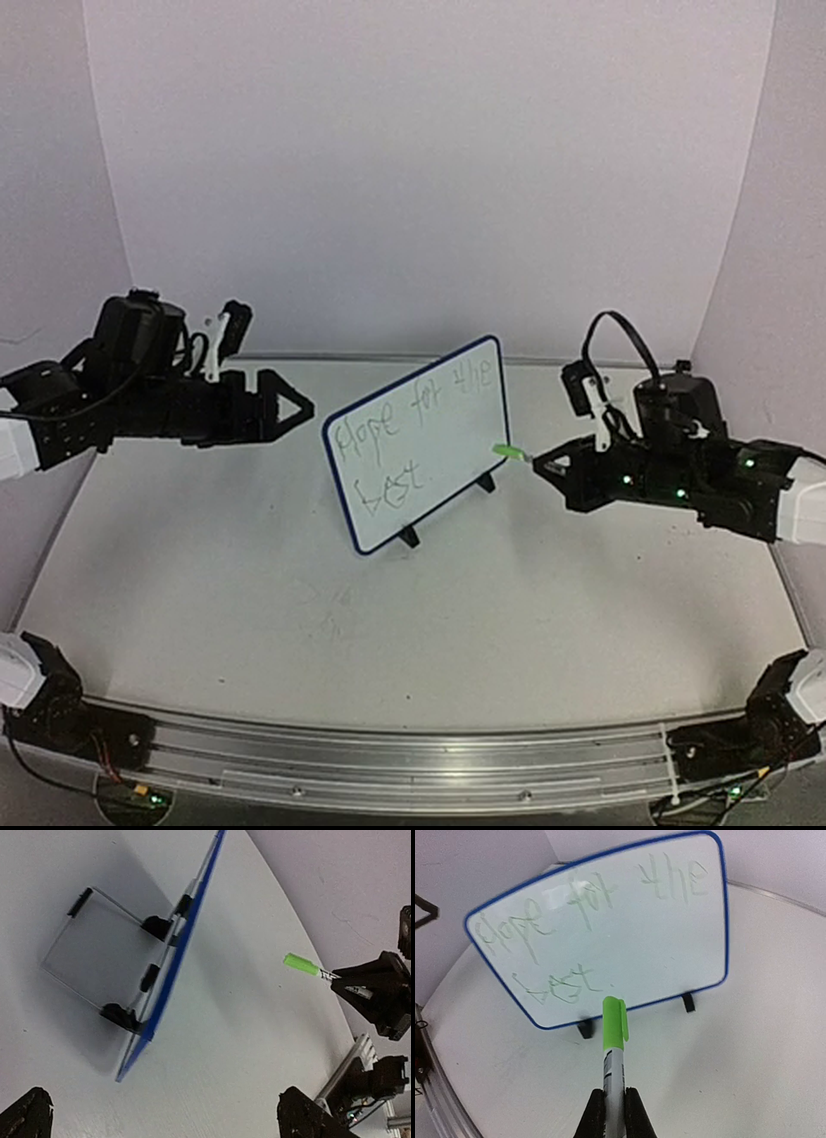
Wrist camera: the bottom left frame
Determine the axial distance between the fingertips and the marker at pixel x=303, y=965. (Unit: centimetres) That'd be 21 centimetres.
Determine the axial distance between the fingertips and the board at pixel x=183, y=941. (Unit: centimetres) That'd be 10 centimetres.
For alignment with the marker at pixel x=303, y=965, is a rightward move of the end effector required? Yes.
